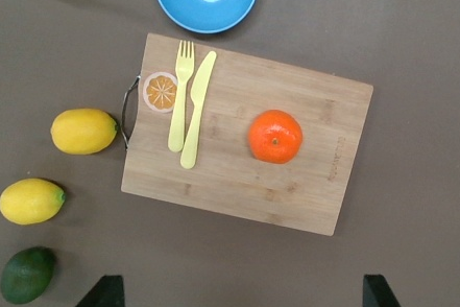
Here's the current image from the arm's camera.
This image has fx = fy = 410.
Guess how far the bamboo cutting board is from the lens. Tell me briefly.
Relative to the camera, the bamboo cutting board sits at a depth of 60.8 cm.
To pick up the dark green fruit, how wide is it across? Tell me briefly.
The width of the dark green fruit is 6.5 cm.
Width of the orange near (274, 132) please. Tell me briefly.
The breadth of the orange near (274, 132) is about 7.1 cm.
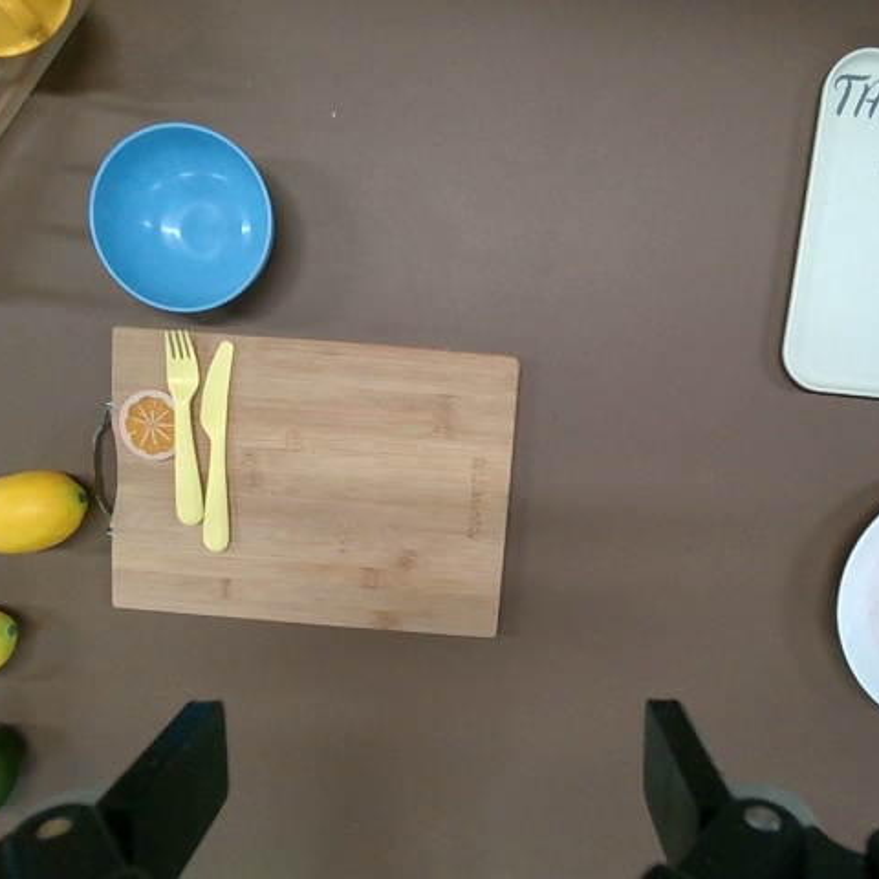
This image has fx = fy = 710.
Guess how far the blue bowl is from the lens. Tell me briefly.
Relative to the camera, the blue bowl sits at a depth of 55.2 cm.
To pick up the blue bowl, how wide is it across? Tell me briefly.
The width of the blue bowl is 13.1 cm.
